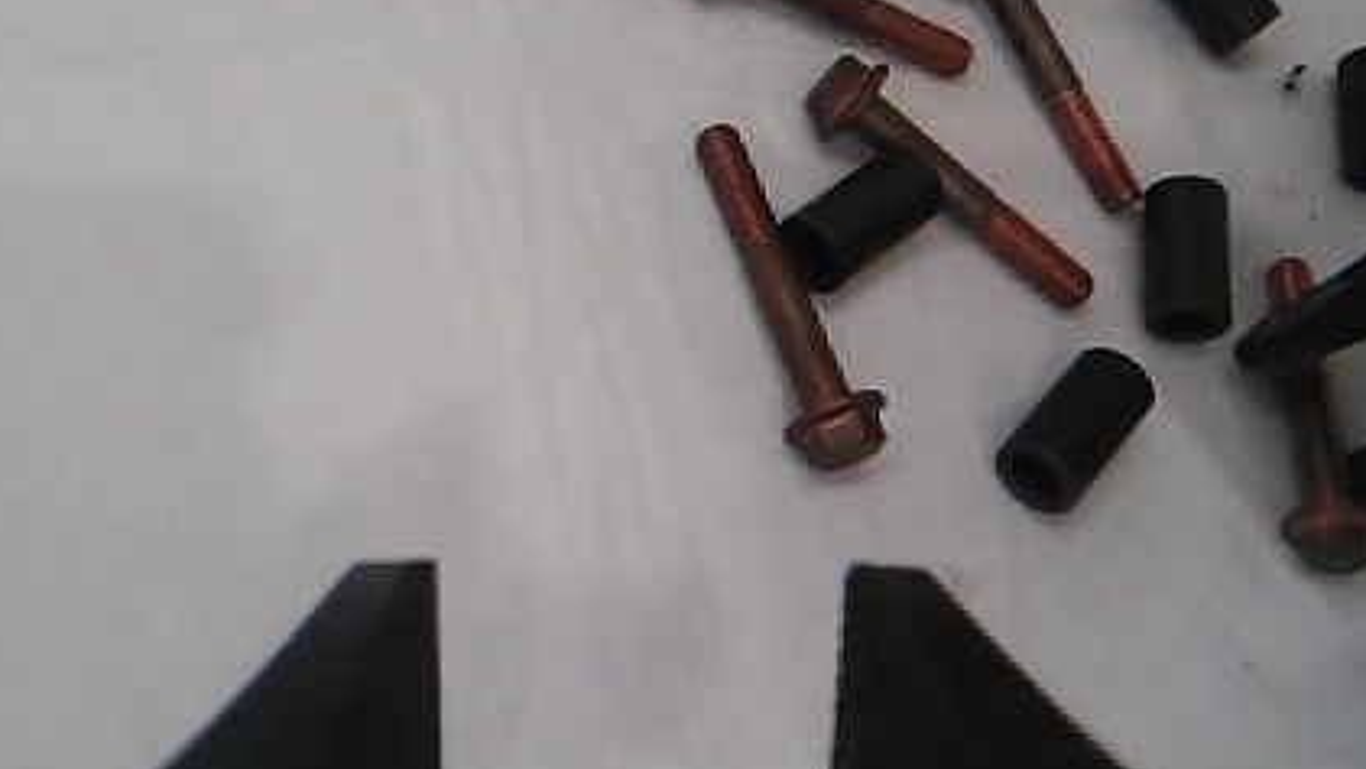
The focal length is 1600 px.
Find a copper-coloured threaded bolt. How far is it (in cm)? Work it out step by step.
Position in the image: (845, 98)
Edge pixels: (821, 78), (1089, 273)
Span in the image = √((1089 - 821)² + (273 - 78)²) = 331 px
Actual span ≈ 7.3 cm
Depth = focal length × actual span / span in the image = 1600 × 7.3 / 331 = 35.3 cm
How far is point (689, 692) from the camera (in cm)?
28.7
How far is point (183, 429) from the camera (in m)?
0.28
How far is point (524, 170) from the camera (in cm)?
33.0
